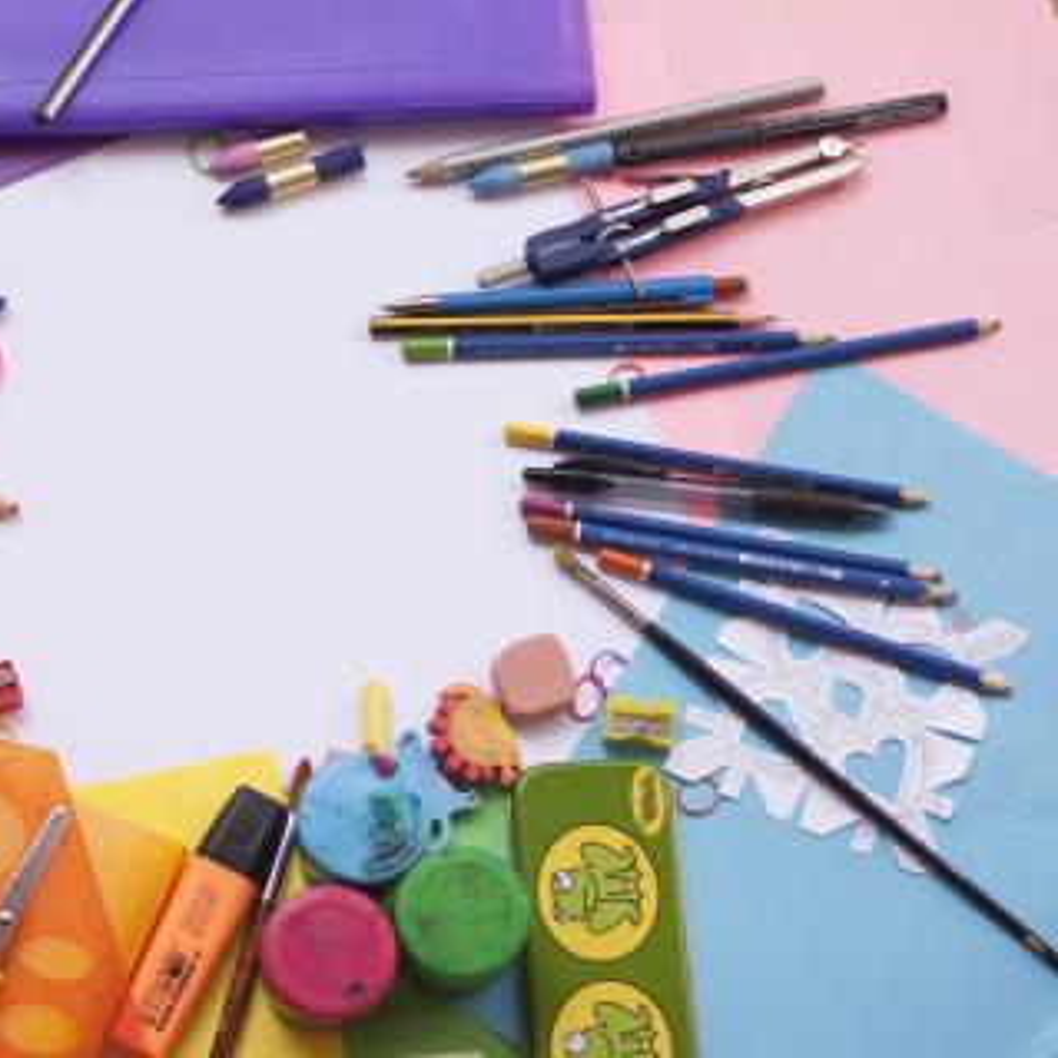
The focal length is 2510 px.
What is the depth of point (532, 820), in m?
0.924
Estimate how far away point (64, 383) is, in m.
0.983
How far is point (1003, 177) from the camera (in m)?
1.050
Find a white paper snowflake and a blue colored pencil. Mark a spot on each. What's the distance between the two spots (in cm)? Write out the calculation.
White paper snowflake: pixel (844, 714), depth: about 95.8 cm
Blue colored pencil: pixel (784, 363), depth: about 100.6 cm
Offset across the image: about 13.8 cm
Depth offset = 100.6 - 95.8 = 4.8 cm
Straight-line distance = sqrt(offset across the image^2 + depth offset^2) = sqrt(13.8^2 + 4.8^2) = 14.6 cm
